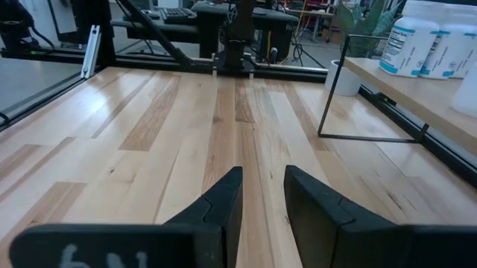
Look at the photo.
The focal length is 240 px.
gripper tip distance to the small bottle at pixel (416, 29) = 29.4 centimeters.
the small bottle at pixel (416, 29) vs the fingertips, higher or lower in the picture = Higher.
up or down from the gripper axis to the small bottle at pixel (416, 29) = Up.
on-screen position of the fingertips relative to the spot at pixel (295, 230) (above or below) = Above.
